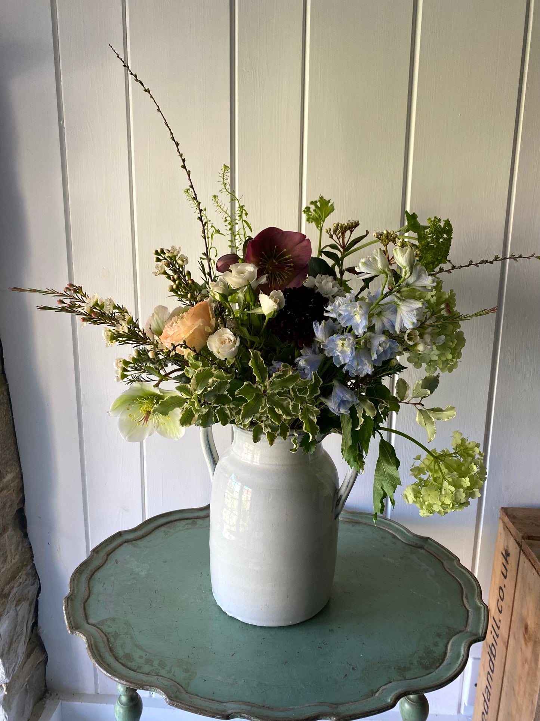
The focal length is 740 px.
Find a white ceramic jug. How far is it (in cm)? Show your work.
Position in the image: (273, 528)
Edge pixels: (264, 437), (277, 624)
Span in the image = √((277 − 264)² + (624 − 437)²) = 187 px
Physical span ≈ 19.7 cm
Distance from the camera = focal length × physical span / span in the image = 740 × 19.7 / 187 = 78.0 cm
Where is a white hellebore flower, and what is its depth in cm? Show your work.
Position in the image: (145, 414)
Edge pixels: (113, 402), (185, 429)
Span in the image = √((185 − 113)² + (429 − 402)²) = 77 px
Physical span ≈ 7.8 cm
Distance from the camera = focal length × physical span / span in the image = 740 × 7.8 / 77 = 75.0 cm
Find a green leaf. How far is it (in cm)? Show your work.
Position in the image: (385, 476)
Edge pixels: (376, 519), (389, 443)
Span in the image = √((389 − 376)² + (519 − 443)²) = 77 px
Physical span ≈ 7.7 cm
Distance from the camera = focal length × physical span / span in the image = 740 × 7.7 / 77 = 74.0 cm
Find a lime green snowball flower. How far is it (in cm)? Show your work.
Position in the image: (447, 478)
Edge pixels: (416, 505), (480, 449)
Span in the image = √((480 − 416)² + (505 − 449)²) = 85 px
Physical span ≈ 8.5 cm
Distance from the camera = focal length × physical span / span in the image = 740 × 8.5 / 85 = 74.0 cm
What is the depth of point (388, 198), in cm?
95.6
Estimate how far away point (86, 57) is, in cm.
94.3
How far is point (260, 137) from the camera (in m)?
0.950
